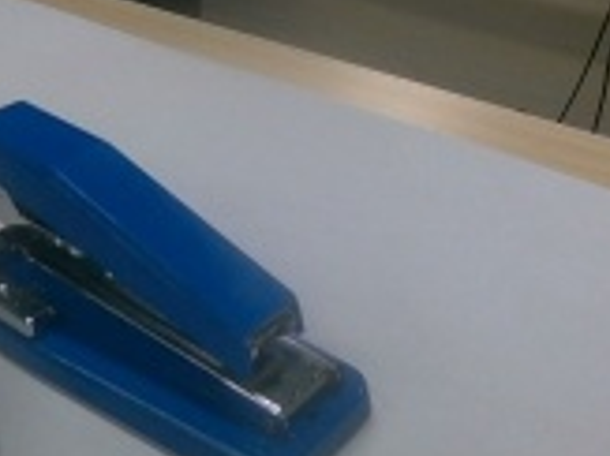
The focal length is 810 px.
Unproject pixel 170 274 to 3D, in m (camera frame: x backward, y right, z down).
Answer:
(-0.202, -0.034, 0.012)

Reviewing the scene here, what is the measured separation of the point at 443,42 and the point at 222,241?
1346 millimetres

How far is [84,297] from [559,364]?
0.142 metres

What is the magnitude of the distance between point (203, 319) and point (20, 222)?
0.076 m

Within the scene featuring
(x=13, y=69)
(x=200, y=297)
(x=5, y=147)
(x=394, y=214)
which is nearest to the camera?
(x=200, y=297)

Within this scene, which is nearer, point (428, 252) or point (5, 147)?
point (5, 147)

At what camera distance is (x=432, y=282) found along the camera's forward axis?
280mm

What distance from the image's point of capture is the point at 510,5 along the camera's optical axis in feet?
4.610

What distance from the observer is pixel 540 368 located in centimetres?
24.4

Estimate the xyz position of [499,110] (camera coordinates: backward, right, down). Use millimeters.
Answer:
(-464, 107, -64)

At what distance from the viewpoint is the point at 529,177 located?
1.148 feet

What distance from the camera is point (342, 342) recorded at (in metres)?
0.248

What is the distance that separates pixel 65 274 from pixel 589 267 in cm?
18.1

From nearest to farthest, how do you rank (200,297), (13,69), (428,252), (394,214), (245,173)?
(200,297) → (428,252) → (394,214) → (245,173) → (13,69)

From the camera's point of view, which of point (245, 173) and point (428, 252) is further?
point (245, 173)

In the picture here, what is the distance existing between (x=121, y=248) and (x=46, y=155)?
3.6 cm

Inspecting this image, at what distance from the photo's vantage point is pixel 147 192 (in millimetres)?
217

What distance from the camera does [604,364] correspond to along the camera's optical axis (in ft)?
0.817

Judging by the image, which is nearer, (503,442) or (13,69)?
(503,442)

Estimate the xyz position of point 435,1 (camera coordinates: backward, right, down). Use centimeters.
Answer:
(-146.7, 22.5, -39.2)

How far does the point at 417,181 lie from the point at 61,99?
175 mm

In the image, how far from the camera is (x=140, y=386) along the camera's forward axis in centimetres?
21.0

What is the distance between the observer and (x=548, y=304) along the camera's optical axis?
273 mm
